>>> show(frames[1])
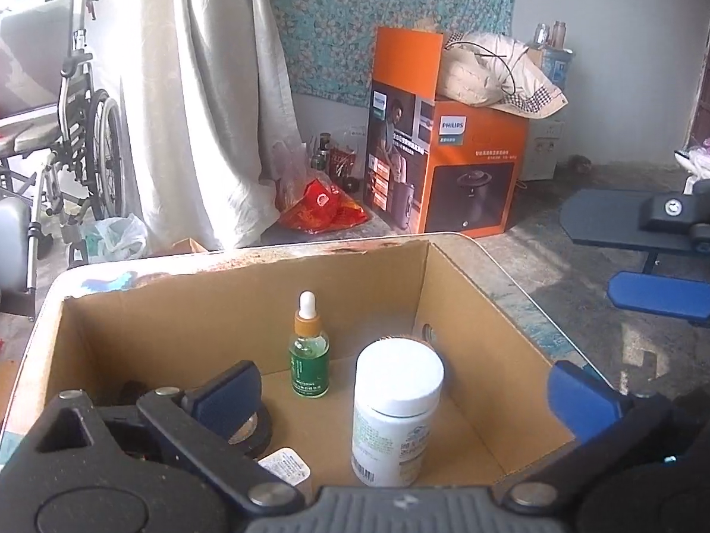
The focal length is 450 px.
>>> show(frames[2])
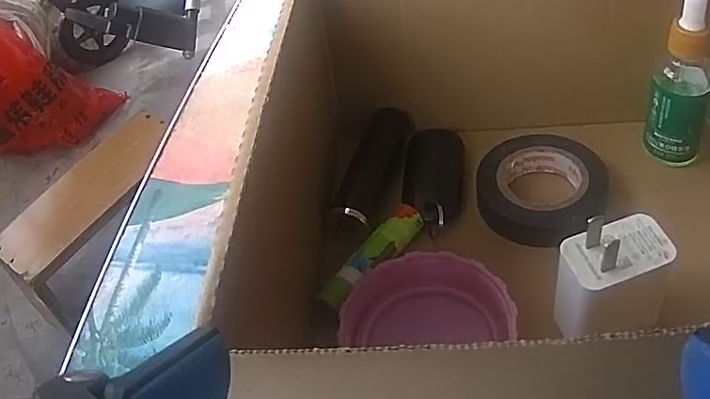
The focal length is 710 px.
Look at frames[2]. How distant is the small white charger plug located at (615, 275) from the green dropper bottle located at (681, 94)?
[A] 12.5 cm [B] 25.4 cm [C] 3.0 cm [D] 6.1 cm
A
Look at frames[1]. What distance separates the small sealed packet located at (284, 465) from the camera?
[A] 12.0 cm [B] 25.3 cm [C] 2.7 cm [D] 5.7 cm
B
